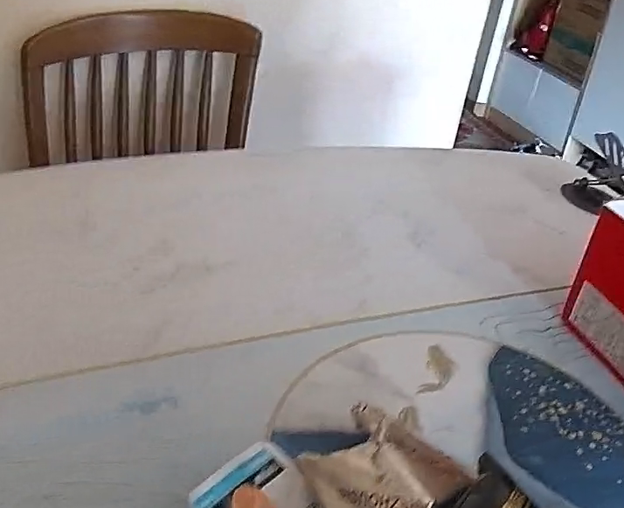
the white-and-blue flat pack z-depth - 31 cm.
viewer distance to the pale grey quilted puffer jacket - Not in this picture.
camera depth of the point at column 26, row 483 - 31 cm.
